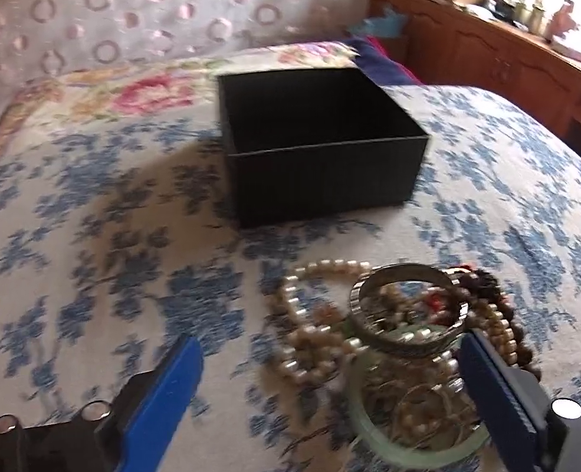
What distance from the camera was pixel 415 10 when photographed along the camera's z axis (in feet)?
5.23

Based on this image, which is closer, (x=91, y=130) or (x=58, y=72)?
(x=91, y=130)

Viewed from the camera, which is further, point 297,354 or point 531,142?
point 531,142

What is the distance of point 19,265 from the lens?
20.6 cm

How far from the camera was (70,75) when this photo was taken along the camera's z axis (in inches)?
43.53

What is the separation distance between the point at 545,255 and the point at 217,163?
0.26 metres

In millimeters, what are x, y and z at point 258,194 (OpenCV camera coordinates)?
(-19, -24, 215)

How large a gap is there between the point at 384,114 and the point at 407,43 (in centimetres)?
182.3

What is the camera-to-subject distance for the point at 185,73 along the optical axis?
1141mm

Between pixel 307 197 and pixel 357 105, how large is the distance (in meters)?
0.13

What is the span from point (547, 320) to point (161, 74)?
131.0cm

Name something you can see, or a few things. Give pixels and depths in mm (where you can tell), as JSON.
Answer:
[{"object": "wooden cabinet", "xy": [539, 73], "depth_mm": 1057}, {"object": "pearl necklace", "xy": [292, 301]}, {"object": "silver bangle", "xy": [406, 309]}, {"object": "green jade bangle", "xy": [391, 451]}]

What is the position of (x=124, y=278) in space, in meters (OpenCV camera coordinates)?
(-0.101, 0.025, 0.204)

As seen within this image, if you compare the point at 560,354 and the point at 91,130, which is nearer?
the point at 560,354

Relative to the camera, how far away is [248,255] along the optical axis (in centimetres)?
21.9

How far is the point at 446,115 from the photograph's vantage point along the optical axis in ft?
1.20

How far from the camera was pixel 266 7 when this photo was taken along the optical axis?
1.79 metres

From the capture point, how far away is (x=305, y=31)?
76.52 inches
